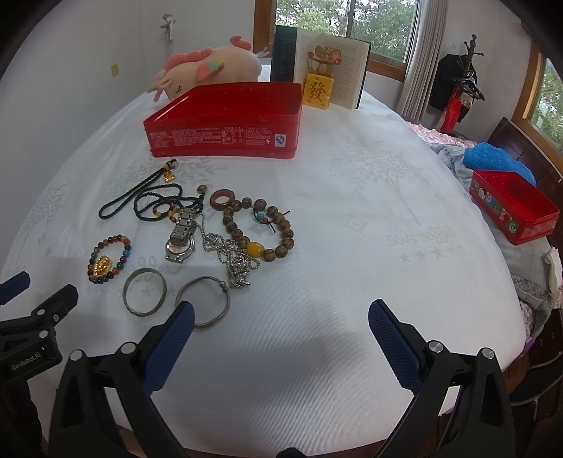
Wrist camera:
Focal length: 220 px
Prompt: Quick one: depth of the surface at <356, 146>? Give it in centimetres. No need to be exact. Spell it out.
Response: Thirty-four centimetres

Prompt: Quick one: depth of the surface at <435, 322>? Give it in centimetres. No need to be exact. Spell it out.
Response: Sixteen centimetres

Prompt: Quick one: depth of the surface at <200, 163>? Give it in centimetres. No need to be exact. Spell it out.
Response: Twenty-nine centimetres

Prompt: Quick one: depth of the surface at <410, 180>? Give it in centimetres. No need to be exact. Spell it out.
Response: Twenty-nine centimetres

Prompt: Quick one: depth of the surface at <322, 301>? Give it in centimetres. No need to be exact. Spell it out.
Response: Seventeen centimetres

